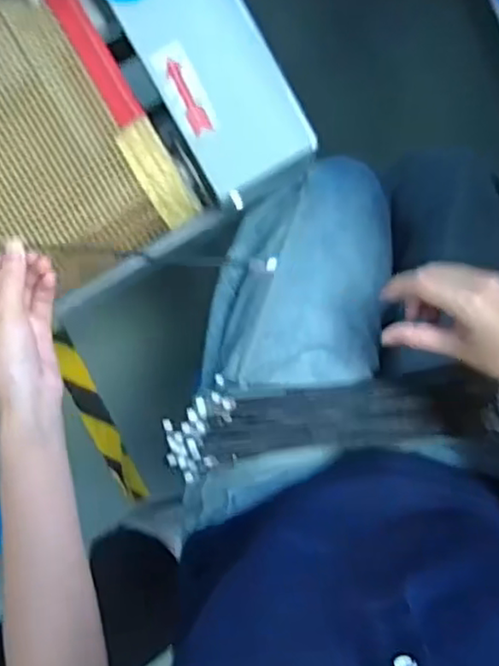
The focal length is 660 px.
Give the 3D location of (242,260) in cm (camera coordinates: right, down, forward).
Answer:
(-0.7, -6.7, 62.7)

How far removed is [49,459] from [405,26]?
96.4 centimetres

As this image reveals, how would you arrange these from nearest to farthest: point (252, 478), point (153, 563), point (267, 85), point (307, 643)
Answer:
point (307, 643)
point (267, 85)
point (252, 478)
point (153, 563)

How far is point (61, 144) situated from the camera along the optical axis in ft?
1.67

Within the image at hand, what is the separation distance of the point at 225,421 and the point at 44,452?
0.531 feet

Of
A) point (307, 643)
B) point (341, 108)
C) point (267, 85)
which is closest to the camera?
point (307, 643)

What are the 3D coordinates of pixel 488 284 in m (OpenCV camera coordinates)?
(0.158, -0.031, 0.438)

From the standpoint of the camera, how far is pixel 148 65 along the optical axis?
0.49m

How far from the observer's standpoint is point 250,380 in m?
0.58

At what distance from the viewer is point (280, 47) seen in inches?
47.18

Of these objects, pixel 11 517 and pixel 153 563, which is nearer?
pixel 11 517

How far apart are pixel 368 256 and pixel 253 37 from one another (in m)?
0.20

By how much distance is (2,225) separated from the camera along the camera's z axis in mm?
519

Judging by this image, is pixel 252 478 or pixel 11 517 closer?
pixel 11 517

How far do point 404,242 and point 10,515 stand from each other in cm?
42.1

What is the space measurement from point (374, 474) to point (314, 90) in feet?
2.95

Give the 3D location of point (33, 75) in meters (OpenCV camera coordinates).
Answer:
(-0.161, -0.191, 0.507)

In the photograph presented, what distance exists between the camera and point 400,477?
525 millimetres

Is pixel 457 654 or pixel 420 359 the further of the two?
pixel 420 359

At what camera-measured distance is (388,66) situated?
1158mm

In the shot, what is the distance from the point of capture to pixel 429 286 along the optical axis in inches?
17.37

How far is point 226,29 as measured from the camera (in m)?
0.49

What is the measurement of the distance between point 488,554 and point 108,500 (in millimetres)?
823
